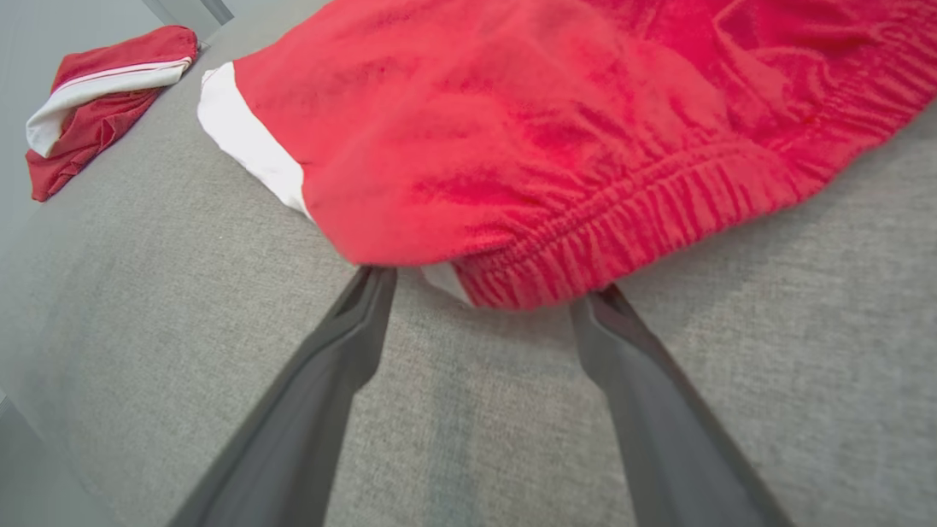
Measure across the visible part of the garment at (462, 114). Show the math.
Real size ≈ 28.8 cm
Endpoints: (199, 114), (916, 114)
Apparent size = 916 - 199 = 717 px
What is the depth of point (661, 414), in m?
0.065
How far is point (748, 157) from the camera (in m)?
0.094
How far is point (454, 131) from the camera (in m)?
0.098
